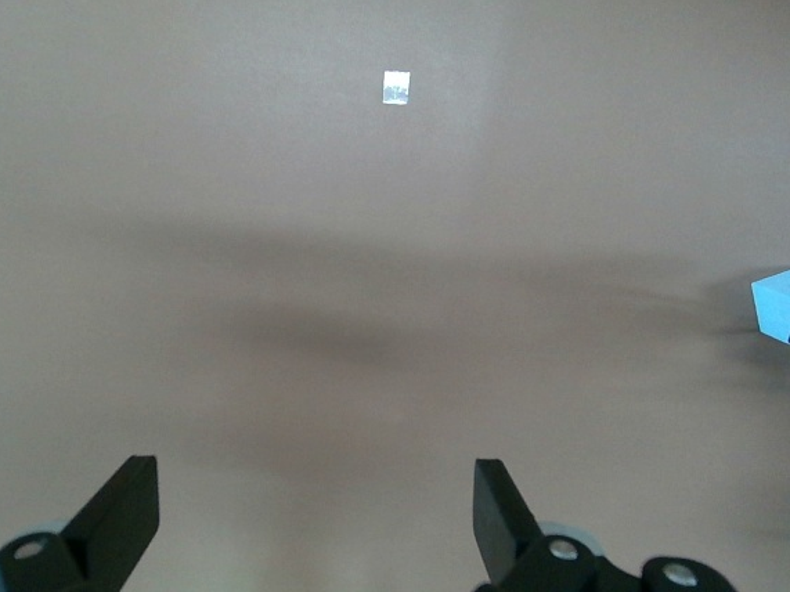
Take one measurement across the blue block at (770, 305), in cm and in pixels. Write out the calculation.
Physical size ≈ 6.4 cm
Edge pixels: (770, 277), (770, 336)
Apparent size = 336 − 277 = 59 px
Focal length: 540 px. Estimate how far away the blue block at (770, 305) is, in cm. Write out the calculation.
Depth = focal length × physical size / apparent size = 540 × 6.4 / 59 = 58.6 cm
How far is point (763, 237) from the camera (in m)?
0.559
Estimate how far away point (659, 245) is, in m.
0.559
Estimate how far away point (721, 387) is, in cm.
60.1
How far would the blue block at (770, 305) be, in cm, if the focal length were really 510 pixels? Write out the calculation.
Depth = focal length × physical size / apparent size = 510 × 6.4 / 59 = 55.3 cm
